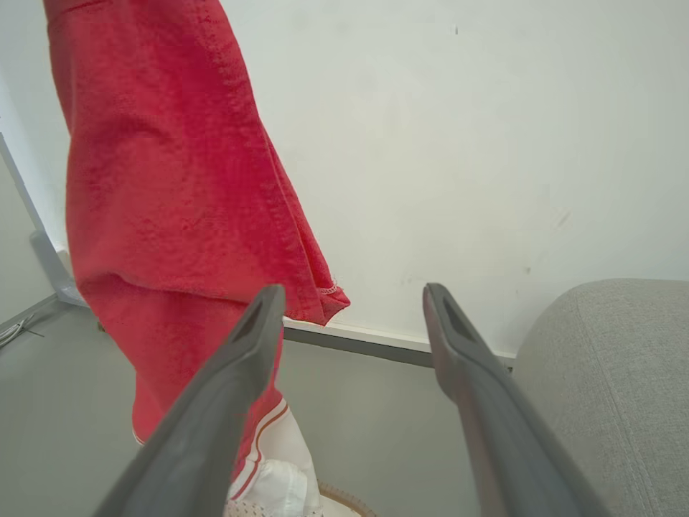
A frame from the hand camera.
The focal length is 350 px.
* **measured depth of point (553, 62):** 16.9 inches
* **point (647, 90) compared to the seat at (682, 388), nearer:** The seat at (682, 388)
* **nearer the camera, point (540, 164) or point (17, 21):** Point (540, 164)
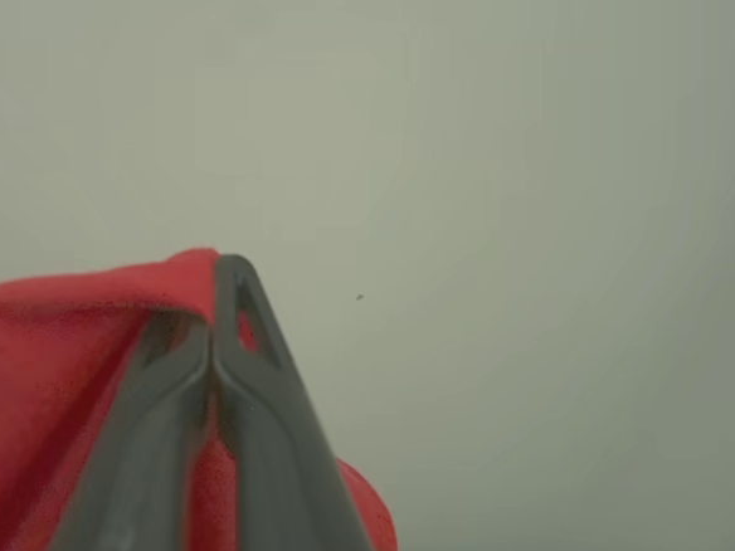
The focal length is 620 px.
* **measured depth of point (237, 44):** 13.7 inches
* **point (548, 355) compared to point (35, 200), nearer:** Point (35, 200)
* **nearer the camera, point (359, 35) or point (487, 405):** Point (359, 35)
